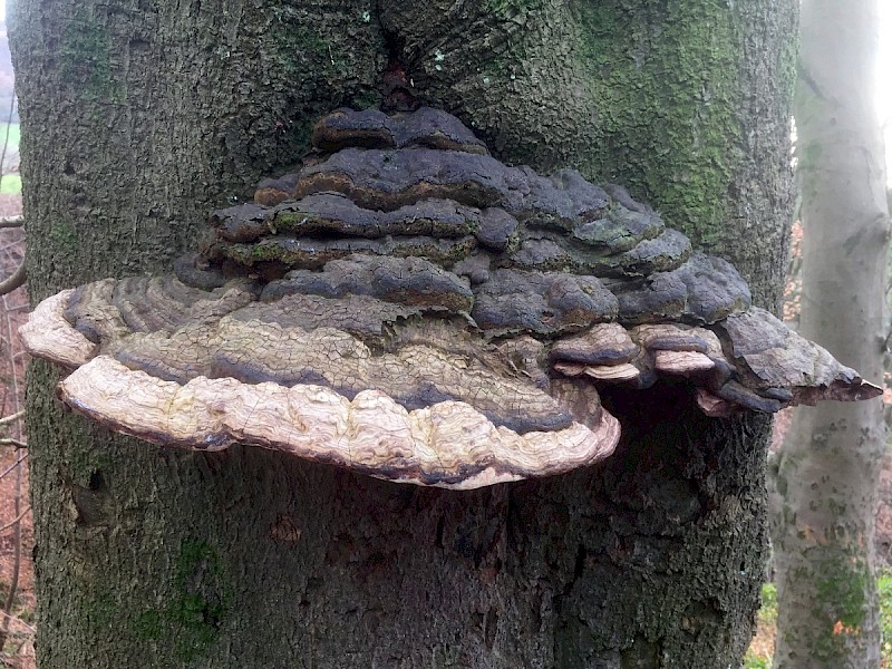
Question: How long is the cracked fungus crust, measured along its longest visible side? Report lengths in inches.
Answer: roughly 22 in

